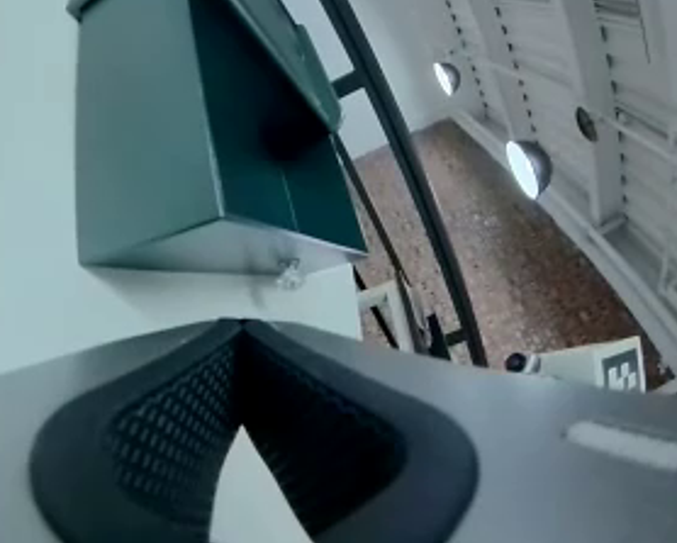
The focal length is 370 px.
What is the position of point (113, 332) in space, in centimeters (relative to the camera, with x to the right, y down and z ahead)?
(-7.4, 2.5, 11.4)

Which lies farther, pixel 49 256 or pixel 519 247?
pixel 519 247

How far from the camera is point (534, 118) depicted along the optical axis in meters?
3.65

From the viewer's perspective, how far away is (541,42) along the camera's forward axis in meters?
2.78

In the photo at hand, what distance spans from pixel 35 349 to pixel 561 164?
4420mm

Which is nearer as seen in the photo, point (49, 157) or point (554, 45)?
point (49, 157)

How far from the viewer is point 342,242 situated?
1.042ft

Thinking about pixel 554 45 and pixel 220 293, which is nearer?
pixel 220 293

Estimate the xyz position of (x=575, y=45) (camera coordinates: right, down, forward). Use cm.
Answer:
(192.2, -151.7, 234.5)

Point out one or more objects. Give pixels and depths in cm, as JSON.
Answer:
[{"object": "box", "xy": [178, 118], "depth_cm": 9.9}]

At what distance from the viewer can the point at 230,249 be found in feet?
0.46

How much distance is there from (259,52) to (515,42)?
4.01m

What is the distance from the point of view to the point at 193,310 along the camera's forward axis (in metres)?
0.16

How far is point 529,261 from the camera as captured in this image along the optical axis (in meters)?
3.67

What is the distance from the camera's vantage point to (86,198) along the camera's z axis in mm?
105

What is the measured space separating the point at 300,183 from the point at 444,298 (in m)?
3.57

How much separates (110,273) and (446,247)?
1382 millimetres

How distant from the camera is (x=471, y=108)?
4.35m
